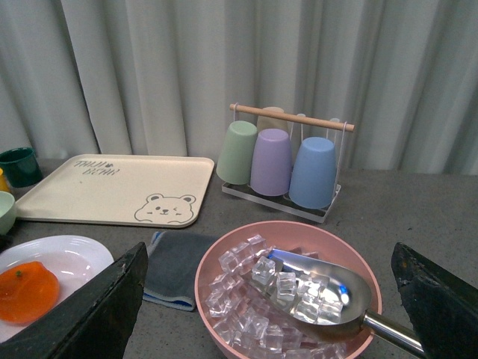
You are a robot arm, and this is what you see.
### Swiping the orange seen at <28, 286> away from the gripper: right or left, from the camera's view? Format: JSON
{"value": "left"}

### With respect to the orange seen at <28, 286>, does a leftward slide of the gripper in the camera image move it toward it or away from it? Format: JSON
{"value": "toward it"}

